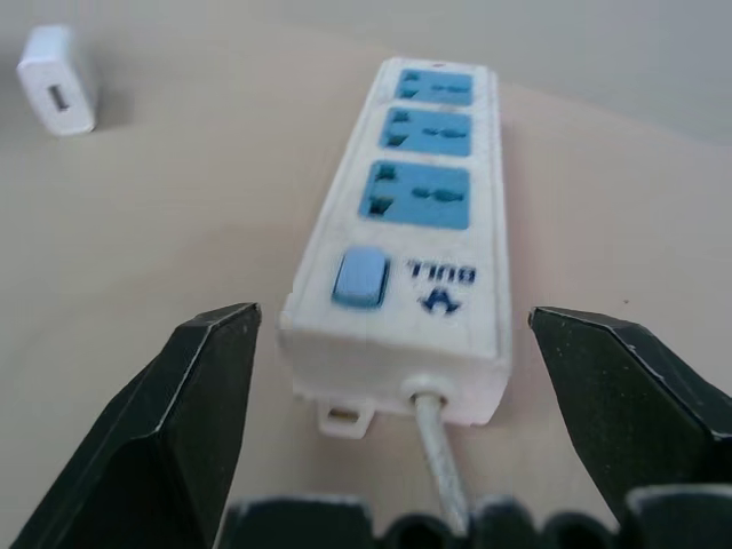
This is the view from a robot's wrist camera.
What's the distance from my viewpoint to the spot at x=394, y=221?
Approximately 14.6 centimeters.
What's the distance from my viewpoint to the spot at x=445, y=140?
Approximately 18.0 centimeters.
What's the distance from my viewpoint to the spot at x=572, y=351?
Approximately 8.7 centimeters.
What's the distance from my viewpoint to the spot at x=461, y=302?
Approximately 12.3 centimeters.
